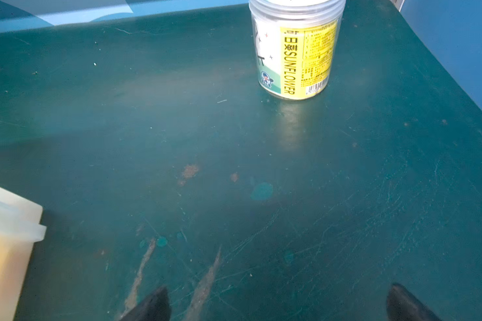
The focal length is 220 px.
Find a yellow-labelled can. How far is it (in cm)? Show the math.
Pixel: (296, 52)
Endpoints: (255, 45), (335, 45)
Span in pixels = 335 - 255 = 80 px
Real span ≈ 7.6 cm
Distance = focal length × real span / span in pixels = 220 × 7.6 / 80 = 20.9 cm
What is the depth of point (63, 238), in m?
0.171
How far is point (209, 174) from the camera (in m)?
0.197
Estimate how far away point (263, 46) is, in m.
0.203
